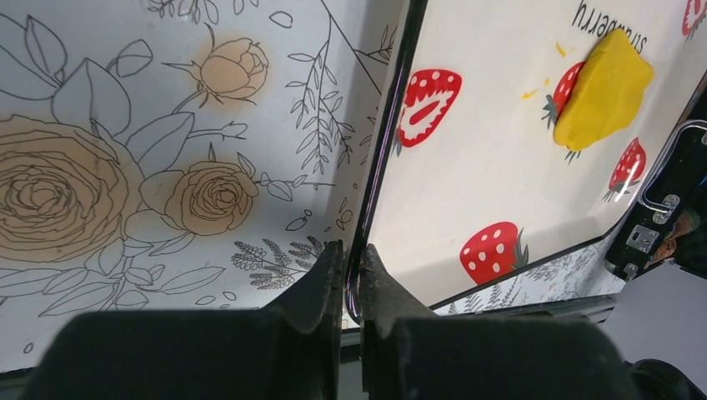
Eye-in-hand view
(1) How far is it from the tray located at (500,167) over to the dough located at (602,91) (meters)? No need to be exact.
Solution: 0.09
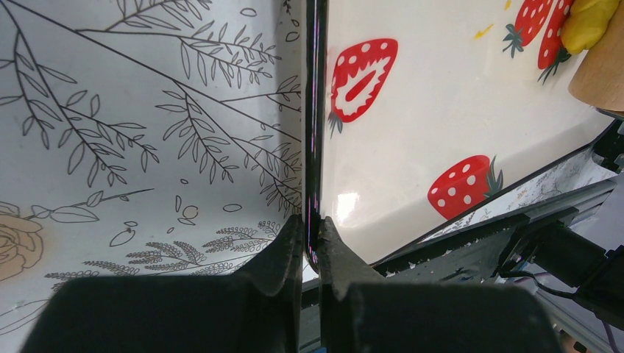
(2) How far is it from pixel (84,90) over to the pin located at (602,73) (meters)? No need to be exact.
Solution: 0.26
